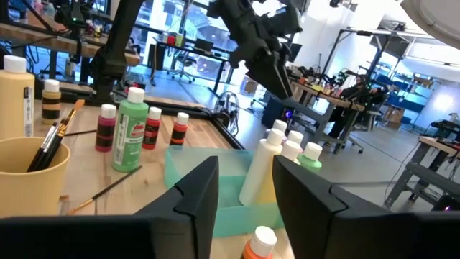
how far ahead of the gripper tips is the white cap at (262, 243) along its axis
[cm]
10.1 cm
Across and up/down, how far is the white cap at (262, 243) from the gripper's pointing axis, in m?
right: 0.027 m and down: 0.156 m
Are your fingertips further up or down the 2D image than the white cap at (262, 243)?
up
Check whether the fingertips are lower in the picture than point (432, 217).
no
